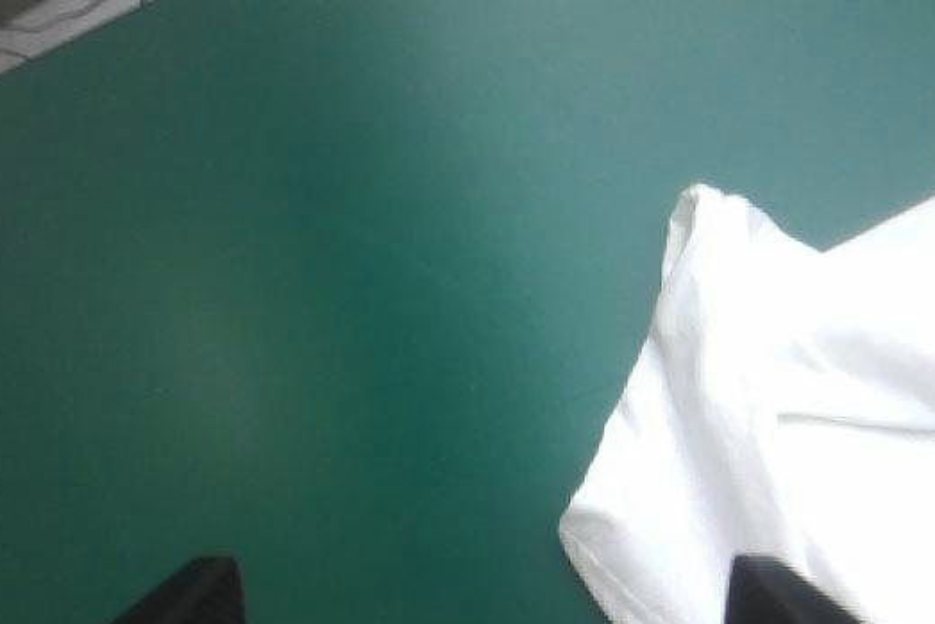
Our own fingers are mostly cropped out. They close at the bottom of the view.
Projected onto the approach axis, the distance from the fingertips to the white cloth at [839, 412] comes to 25 centimeters.
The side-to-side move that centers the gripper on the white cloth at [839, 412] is 15 centimeters right.
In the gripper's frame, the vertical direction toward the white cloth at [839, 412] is down.
